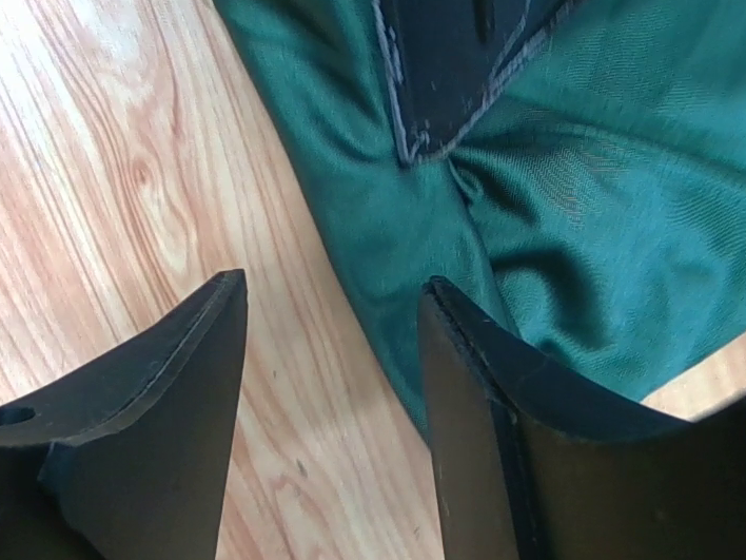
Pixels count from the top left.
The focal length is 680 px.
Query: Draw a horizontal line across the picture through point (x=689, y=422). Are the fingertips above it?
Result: yes
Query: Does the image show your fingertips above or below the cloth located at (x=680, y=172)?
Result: below
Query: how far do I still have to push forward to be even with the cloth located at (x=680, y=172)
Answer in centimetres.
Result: about 6.0 centimetres
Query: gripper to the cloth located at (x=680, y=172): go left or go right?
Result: right
